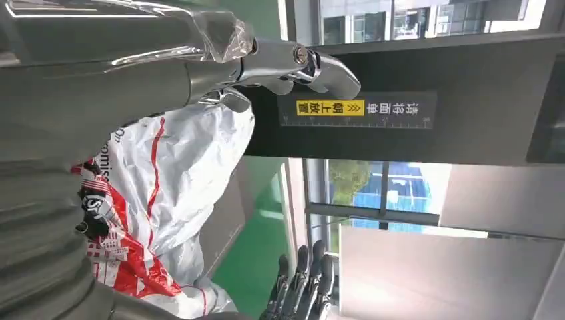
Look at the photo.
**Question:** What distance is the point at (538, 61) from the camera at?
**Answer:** 27.2 centimetres

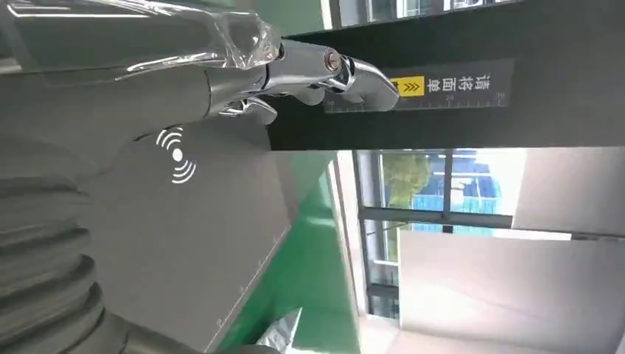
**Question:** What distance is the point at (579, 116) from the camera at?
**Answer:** 28.2 centimetres

